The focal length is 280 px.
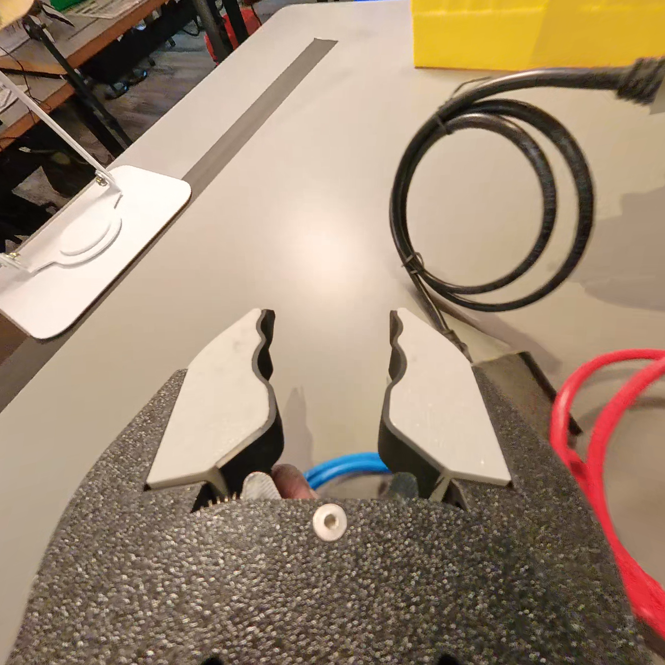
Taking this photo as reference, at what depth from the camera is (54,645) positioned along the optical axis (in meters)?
0.040

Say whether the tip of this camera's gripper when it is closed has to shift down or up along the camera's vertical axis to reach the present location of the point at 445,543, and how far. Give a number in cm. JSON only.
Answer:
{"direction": "down", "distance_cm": 4.6}

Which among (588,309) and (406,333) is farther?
(588,309)

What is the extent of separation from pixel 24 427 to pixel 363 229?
0.337 meters

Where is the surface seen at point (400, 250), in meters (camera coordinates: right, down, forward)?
(0.046, -0.055, 0.188)

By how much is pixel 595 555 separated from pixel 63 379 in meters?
0.348

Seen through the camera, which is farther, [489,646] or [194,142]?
[194,142]

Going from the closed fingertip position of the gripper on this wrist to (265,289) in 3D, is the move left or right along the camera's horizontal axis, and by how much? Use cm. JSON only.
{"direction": "left", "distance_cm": 5.9}

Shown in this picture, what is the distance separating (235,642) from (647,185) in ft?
1.175

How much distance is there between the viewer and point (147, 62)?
2.915 metres

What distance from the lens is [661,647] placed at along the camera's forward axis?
0.123 metres

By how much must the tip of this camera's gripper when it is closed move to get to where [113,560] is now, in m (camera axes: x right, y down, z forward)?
(-0.037, 0.049, -0.096)

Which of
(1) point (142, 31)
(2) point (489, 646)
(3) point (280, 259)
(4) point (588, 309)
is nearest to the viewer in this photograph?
(2) point (489, 646)

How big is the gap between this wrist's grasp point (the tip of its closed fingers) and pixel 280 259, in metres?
0.141

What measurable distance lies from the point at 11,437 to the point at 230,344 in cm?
27.8

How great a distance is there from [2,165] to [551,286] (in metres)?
1.692

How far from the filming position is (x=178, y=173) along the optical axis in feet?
1.165

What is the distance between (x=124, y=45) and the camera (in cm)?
120.3

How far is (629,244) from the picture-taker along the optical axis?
8.04 inches

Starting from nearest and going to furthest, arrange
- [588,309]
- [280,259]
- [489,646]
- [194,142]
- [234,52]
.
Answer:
[489,646], [588,309], [280,259], [194,142], [234,52]

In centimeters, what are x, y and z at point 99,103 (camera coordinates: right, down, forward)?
(-93.5, -91.9, 112.0)

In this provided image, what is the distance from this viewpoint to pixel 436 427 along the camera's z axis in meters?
0.071

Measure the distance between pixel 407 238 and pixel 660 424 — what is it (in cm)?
17.8

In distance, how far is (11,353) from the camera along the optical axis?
274mm

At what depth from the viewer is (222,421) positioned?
0.072 metres

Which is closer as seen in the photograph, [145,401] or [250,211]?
[145,401]

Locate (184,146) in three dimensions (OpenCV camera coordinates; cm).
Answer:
(-20.2, -25.2, 37.9)
